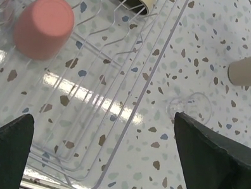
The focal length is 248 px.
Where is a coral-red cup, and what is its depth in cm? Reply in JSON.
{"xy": [43, 26], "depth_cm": 29.2}
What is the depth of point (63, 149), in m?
0.41
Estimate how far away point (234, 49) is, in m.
0.63
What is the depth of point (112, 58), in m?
0.47
